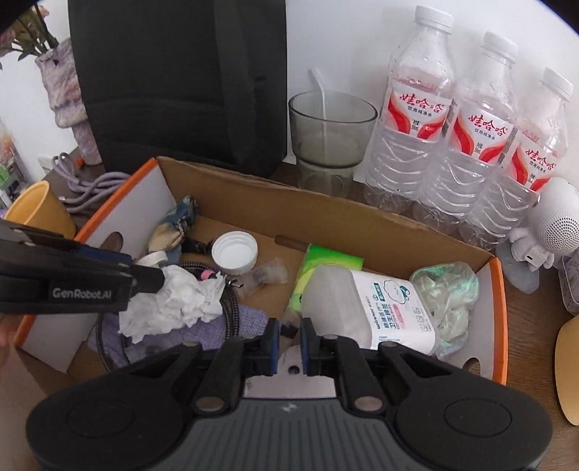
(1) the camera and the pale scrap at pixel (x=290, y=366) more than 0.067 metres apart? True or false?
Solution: True
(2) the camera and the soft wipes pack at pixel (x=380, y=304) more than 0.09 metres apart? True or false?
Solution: True
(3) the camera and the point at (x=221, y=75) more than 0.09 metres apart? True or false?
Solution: True
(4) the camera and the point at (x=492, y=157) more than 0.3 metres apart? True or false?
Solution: False
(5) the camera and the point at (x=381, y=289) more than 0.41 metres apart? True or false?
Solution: False
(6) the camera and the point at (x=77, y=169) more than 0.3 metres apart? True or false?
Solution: True
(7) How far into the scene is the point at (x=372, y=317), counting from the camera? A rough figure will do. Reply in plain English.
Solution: It's 0.14 metres away.
